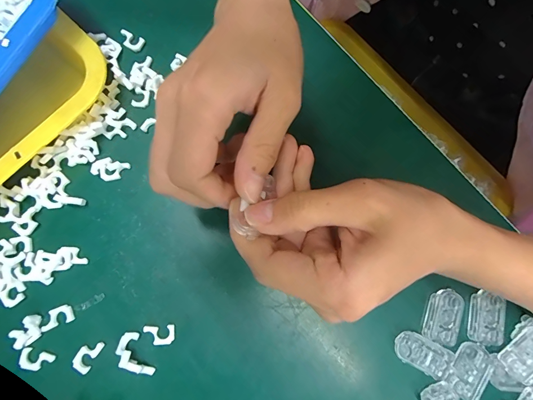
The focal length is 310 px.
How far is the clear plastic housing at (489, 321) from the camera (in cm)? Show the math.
Opposite edges: (486, 291), (486, 346)
Actual span ≈ 3.8 cm
Apparent span = 346 - 291 = 55 px
Distance = focal length * actual span / apparent span = 310 * 3.8 / 55 = 21.4 cm
